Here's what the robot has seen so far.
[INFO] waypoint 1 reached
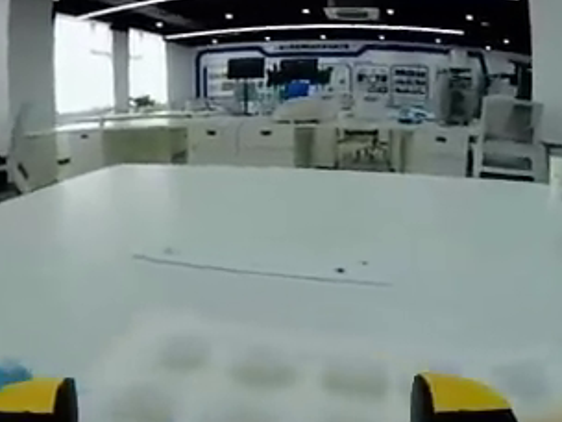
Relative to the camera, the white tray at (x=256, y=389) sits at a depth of 0.20 metres.
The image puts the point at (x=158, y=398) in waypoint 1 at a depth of 0.18 metres.
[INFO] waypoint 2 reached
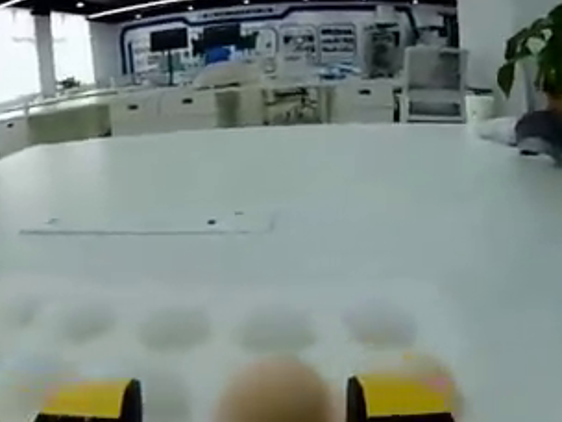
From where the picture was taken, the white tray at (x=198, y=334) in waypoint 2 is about 0.19 metres away.
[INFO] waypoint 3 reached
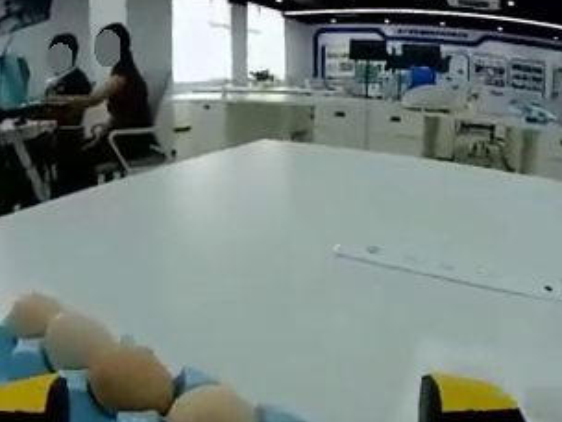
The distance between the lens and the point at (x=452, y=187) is 0.68 metres.
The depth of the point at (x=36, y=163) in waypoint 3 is 1.89 metres.
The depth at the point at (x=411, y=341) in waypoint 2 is 0.18 metres.
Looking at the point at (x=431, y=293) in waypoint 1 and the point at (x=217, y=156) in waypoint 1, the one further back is the point at (x=217, y=156) in waypoint 1.
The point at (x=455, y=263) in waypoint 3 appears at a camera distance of 0.40 metres.
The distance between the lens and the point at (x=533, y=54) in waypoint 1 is 3.08 metres.
